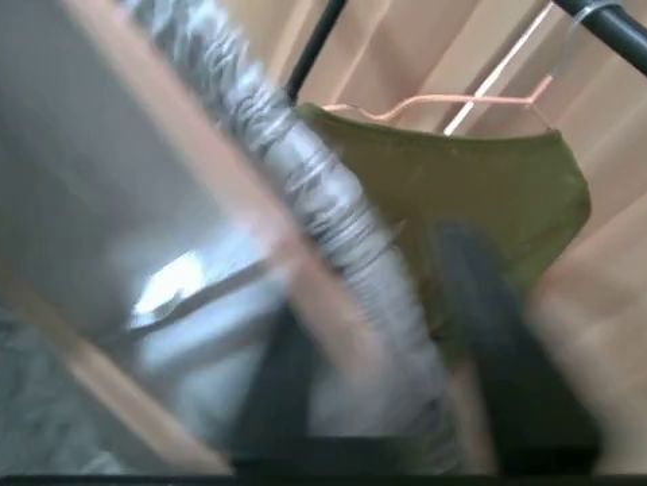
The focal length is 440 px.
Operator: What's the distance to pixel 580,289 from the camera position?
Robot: It's about 564 millimetres away.
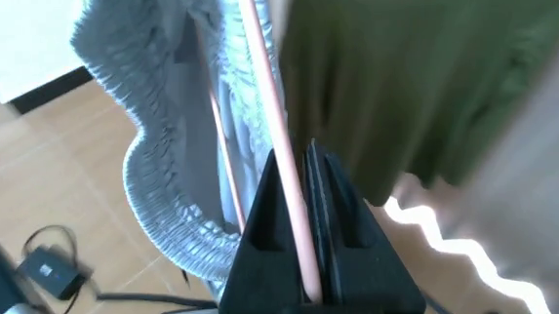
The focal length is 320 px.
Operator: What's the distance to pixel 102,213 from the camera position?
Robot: It's about 1213 millimetres away.
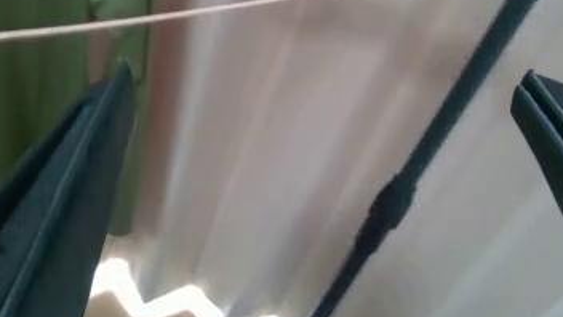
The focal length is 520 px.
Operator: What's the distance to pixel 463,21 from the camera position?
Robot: It's about 660 millimetres away.
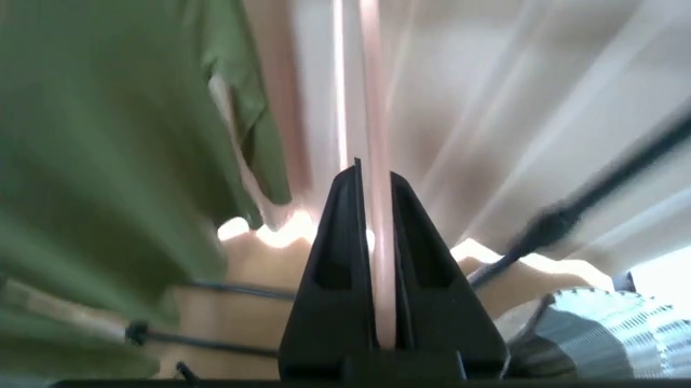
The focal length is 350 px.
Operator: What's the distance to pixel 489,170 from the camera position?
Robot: It's about 805 millimetres away.
